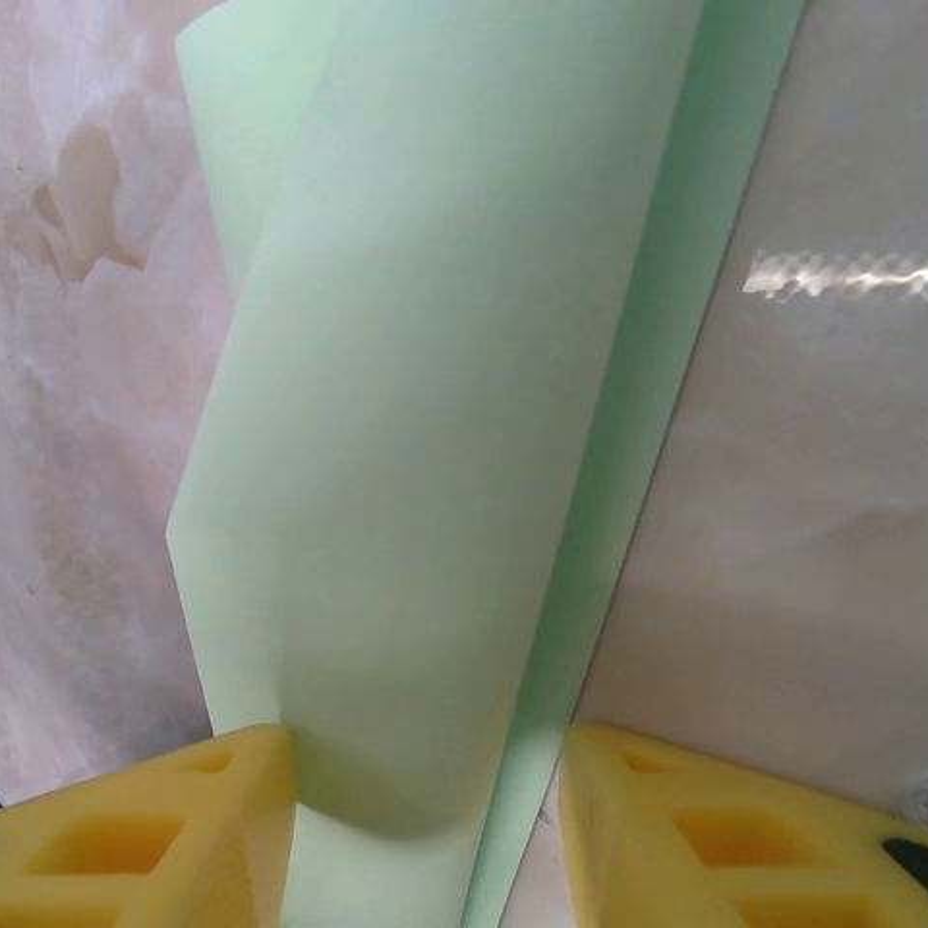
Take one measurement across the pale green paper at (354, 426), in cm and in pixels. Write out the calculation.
True span ~ 4.4 cm
Endpoints: (213, 389), (574, 485)
Apparent span = sqrt((574 - 213)**2 + (485 - 389)**2) = 374 px
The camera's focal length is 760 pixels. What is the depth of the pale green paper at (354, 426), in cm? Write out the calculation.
Distance from the camera = focal length * true span / apparent span = 760 * 4.4 / 374 = 8.9 cm
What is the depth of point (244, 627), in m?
0.100
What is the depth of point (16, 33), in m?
0.148
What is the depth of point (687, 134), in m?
0.065
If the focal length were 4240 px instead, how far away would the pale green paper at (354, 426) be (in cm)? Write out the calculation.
Distance from the camera = focal length * true span / apparent span = 4240 * 4.4 / 374 = 49.9 cm
